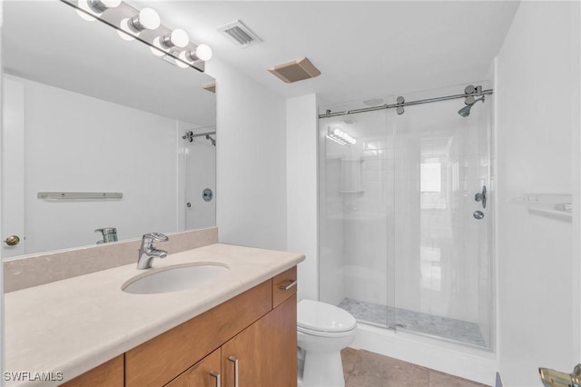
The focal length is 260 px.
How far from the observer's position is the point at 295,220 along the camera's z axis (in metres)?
2.45

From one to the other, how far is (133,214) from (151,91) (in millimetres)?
643

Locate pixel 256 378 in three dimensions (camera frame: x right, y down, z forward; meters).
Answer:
(-0.13, 0.71, 1.01)

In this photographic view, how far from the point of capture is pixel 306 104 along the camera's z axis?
2.41 meters

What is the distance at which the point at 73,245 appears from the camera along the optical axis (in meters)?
1.04

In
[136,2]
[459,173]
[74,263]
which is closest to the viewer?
[74,263]

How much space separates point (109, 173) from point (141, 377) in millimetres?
873

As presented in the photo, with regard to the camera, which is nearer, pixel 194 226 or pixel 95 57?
pixel 95 57

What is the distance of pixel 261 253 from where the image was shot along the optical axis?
1.37 metres

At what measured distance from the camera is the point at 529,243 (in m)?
1.14

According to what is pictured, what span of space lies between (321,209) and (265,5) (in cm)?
167

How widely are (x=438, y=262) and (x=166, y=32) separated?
2.78 m

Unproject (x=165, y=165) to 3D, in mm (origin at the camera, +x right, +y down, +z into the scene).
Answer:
(-674, -150, 1423)

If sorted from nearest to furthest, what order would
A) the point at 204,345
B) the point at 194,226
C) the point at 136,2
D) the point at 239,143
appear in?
1. the point at 204,345
2. the point at 136,2
3. the point at 194,226
4. the point at 239,143

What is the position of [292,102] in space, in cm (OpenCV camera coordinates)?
(2, -86, 248)

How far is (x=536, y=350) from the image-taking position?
104 centimetres

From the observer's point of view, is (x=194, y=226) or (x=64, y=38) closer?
(x=64, y=38)

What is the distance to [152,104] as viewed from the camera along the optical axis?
4.46ft

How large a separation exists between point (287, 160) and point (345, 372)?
1.76m

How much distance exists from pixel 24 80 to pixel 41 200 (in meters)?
0.43

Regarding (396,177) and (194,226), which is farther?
(396,177)

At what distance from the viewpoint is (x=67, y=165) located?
1.03 metres

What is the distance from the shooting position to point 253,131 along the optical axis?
2.06 m
